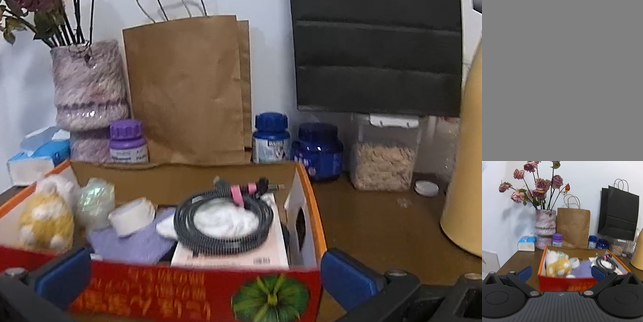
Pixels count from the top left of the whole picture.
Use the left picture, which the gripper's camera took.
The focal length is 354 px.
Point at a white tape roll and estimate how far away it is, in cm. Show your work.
Location: (133, 216)
Edges: (112, 227), (154, 206)
Apparent span = sqrt((154 - 112)^2 + (227 - 206)^2) = 47 px
True span: about 5.4 cm
Distance from the camera = focal length * true span / apparent span = 354 * 5.4 / 47 = 40.7 cm
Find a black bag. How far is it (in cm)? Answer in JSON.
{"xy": [377, 10], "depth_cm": 40.6}
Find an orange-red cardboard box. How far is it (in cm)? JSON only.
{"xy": [159, 295], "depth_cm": 25.5}
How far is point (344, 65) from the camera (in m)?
0.442
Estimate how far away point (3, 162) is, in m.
0.797
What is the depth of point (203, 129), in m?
0.553
